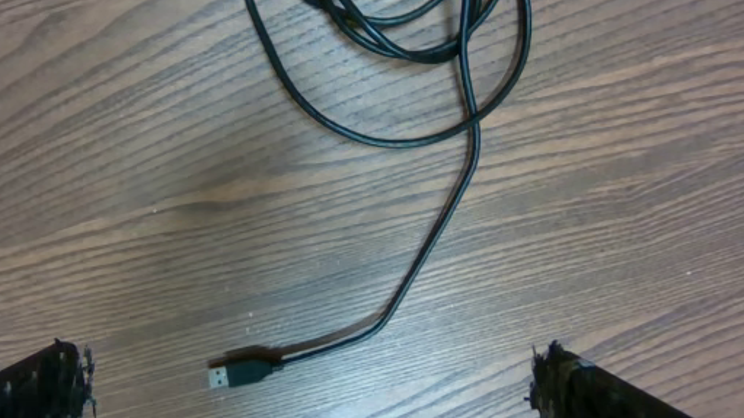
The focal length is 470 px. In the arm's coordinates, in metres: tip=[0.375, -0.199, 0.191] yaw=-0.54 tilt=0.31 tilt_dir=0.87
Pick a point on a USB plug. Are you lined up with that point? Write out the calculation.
USB plug: pixel (242, 372)
Going straight down, the gripper lands at: (299, 209)
Offset right in the picture ≈ -0.036 m
Offset up in the picture ≈ -0.104 m
Picture right, in the arm's axes = (cos(yaw), sin(yaw)) = (cos(-0.54), sin(-0.54)) = (0.858, -0.514)
Picture up, in the arm's axes = (-sin(yaw), cos(yaw)) = (0.514, 0.858)
Move = offset right · picture right + offset up · picture up = -0.036 · (0.858, -0.514) + (-0.104) · (0.514, 0.858) = (-0.084, -0.071) m
Goal = tip + move = (0.375, -0.199) + (-0.084, -0.071) = (0.291, -0.270) m
Distance to move = √((-0.084)² + (-0.071)²) = 0.110 m
Lined up (within 0.02 m)? 0.110 ≥ 0.02, so no
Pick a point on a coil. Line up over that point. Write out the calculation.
Coil: pixel (409, 41)
Going straight down, the gripper lands at: (299, 209)
Offset right in the picture ≈ 0.064 m
Offset up in the picture ≈ 0.100 m
Picture right, in the arm's axes = (cos(yaw), sin(yaw)) = (cos(-0.54), sin(-0.54)) = (0.858, -0.514)
Picture up, in the arm's axes = (-sin(yaw), cos(yaw)) = (0.514, 0.858)
Move = offset right · picture right + offset up · picture up = 0.064 · (0.858, -0.514) + 0.100 · (0.514, 0.858) = (0.106, 0.053) m
Goal = tip + move = (0.375, -0.199) + (0.106, 0.053) = (0.481, -0.146) m
Distance to move = √(0.106² + 0.053²) = 0.119 m
Already lined up (within 0.02 m)? 0.119 ≥ 0.02, so no
